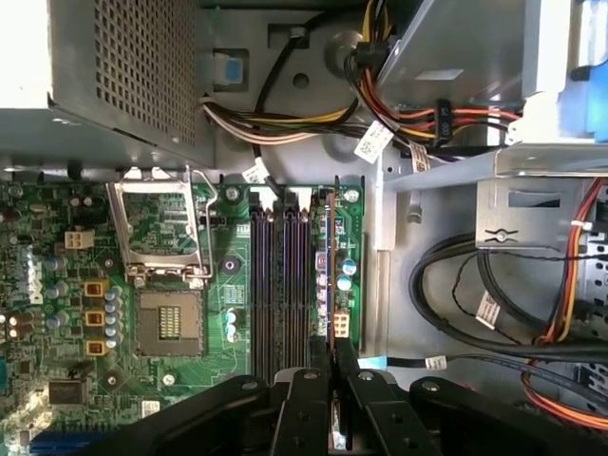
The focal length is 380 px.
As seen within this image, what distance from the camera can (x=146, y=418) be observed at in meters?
0.087

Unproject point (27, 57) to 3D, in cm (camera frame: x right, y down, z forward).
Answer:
(-6.1, -3.9, 8.2)

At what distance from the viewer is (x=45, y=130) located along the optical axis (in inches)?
4.32

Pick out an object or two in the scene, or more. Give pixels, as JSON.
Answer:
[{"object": "ram", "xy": [332, 267]}]

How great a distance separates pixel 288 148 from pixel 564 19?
172mm

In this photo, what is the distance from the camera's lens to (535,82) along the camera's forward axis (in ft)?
0.247

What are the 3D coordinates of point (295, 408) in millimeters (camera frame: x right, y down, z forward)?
(-2, 43, 91)

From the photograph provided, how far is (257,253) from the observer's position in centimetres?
22.5

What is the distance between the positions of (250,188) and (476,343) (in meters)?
0.164

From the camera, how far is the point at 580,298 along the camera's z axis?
0.243 m

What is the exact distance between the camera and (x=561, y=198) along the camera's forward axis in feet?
0.604

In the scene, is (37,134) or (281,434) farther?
(37,134)

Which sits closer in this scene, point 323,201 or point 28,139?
point 28,139

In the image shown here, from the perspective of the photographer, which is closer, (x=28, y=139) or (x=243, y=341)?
(x=28, y=139)

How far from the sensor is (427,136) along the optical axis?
0.654ft

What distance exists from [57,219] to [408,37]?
0.721ft

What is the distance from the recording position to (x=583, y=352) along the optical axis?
0.639 feet

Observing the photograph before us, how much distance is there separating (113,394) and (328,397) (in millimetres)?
195
